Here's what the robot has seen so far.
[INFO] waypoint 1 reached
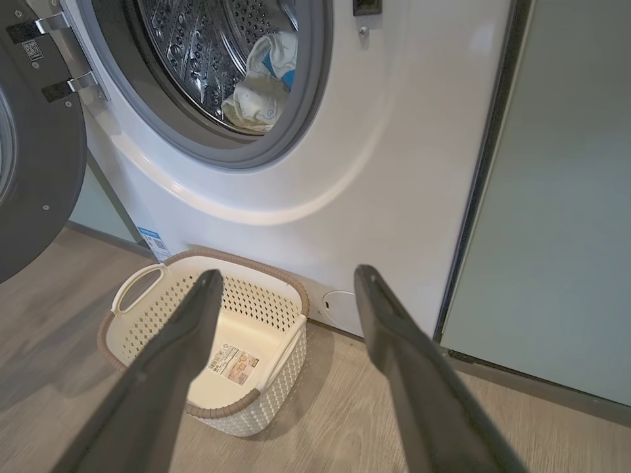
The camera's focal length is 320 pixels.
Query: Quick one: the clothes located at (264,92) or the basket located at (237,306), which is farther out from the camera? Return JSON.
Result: {"answer": "basket"}
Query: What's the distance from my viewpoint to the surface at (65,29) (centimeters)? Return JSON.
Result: {"answer_cm": 36.8}
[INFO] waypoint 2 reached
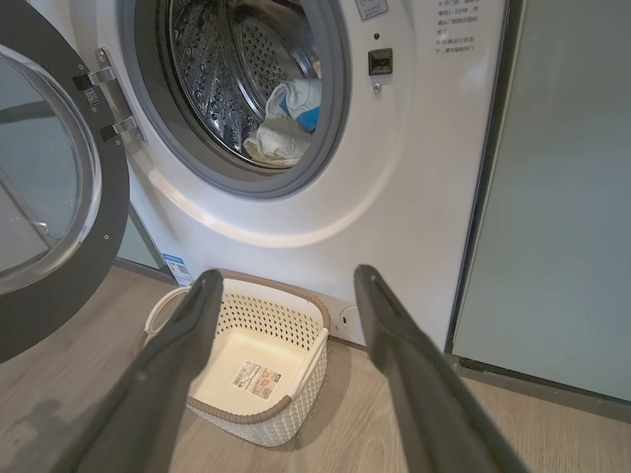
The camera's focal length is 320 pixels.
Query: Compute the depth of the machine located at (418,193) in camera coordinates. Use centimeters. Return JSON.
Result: {"answer_cm": 35.0}
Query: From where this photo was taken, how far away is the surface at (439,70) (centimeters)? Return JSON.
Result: {"answer_cm": 27.2}
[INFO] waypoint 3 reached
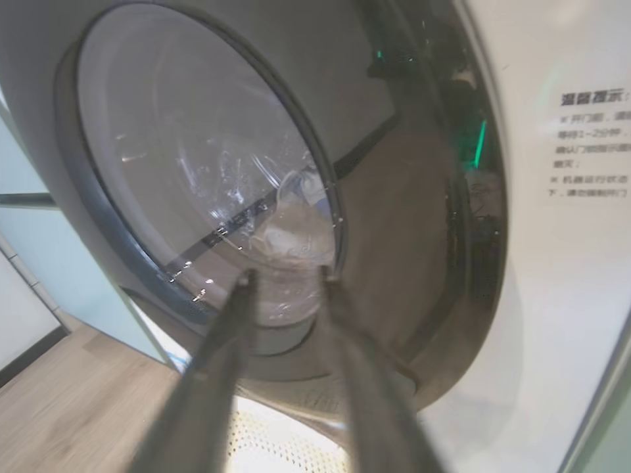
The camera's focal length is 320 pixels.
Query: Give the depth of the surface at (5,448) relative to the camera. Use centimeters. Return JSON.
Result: {"answer_cm": 63.4}
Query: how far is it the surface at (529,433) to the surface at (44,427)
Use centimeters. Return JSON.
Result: {"answer_cm": 93.6}
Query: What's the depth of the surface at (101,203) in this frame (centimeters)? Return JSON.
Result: {"answer_cm": 36.0}
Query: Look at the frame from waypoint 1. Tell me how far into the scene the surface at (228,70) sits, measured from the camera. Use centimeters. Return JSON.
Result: {"answer_cm": 63.7}
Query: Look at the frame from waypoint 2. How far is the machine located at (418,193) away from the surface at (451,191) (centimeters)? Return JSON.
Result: {"answer_cm": 3.2}
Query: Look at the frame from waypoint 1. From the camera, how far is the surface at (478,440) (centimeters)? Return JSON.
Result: {"answer_cm": 5.8}
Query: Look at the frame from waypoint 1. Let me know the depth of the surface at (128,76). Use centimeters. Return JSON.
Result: {"answer_cm": 39.8}
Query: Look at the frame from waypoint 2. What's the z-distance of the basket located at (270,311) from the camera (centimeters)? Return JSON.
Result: {"answer_cm": 60.1}
